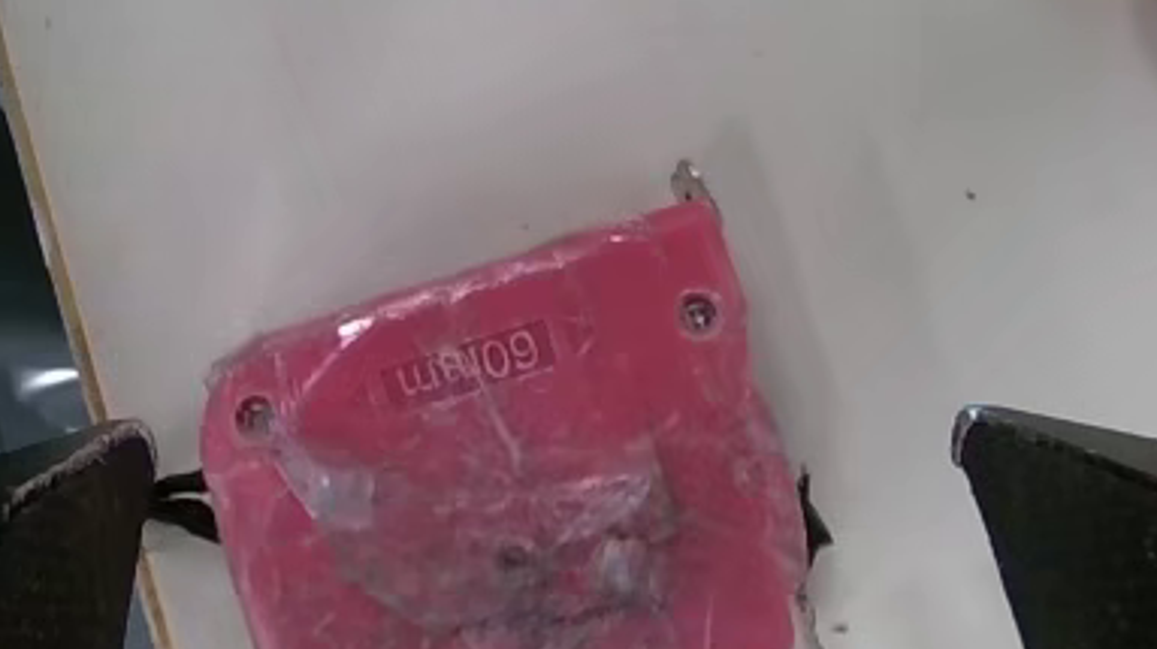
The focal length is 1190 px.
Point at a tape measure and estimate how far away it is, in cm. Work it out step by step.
Location: (518, 520)
Edges: (254, 641), (782, 449)
Span in pixels = √((782 − 254)² + (641 − 449)²) = 562 px
True span ≈ 5.6 cm
Depth = focal length × true span ÷ span in pixels = 1190 × 5.6 ÷ 562 = 11.9 cm
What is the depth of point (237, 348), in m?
0.132
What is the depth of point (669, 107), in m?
0.133
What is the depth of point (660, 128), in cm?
13.3
